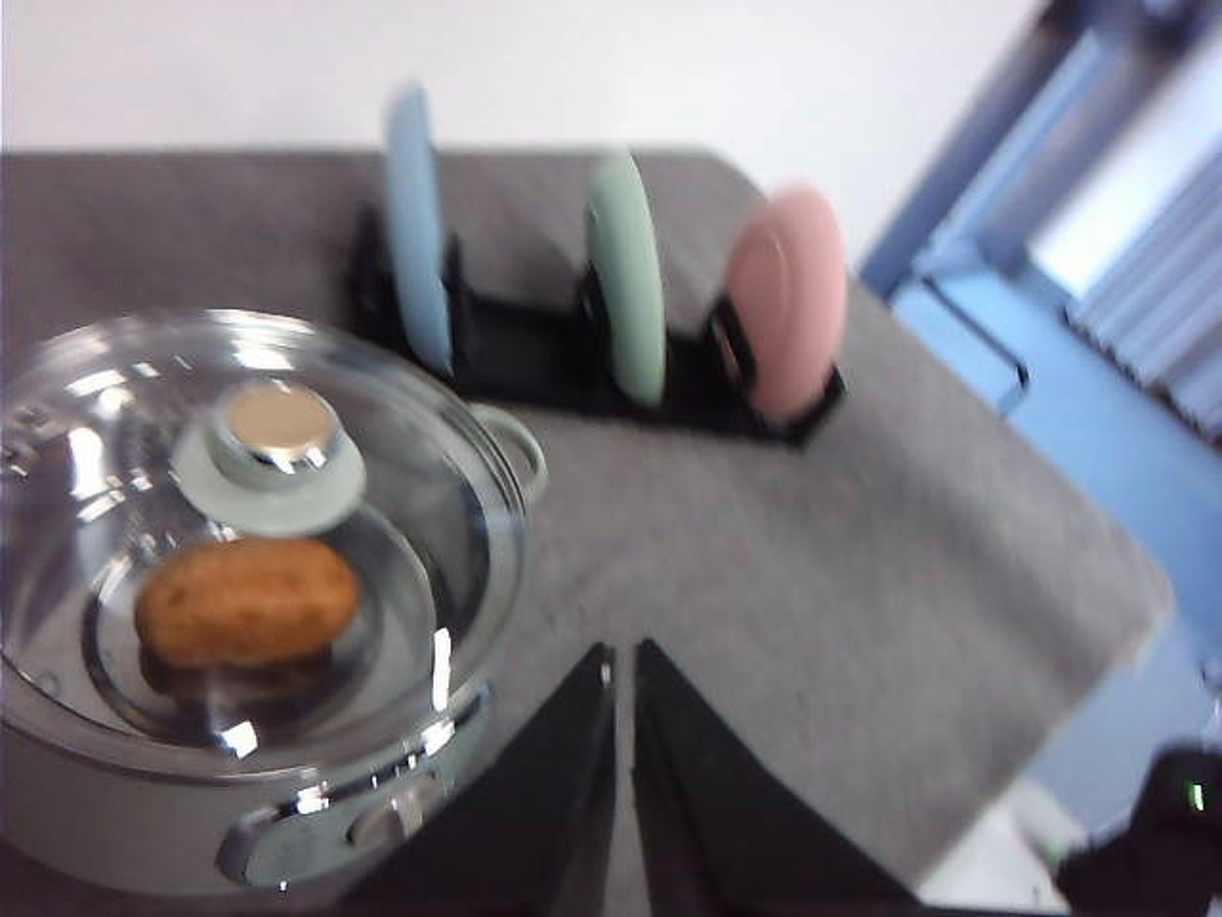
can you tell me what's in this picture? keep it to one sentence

a black gripper is over a grey table with a pot that has a clear lid and a brown potato-like item visible through it, plus a black rack holding blue, green and pink plates.

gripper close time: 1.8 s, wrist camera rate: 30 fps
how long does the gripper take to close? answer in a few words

1.8 s

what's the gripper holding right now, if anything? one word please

nothing

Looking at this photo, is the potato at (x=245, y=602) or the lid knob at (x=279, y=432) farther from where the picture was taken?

potato

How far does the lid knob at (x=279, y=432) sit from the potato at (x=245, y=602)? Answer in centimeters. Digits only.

9.9

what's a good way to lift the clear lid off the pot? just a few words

grip the knob and lift straight up

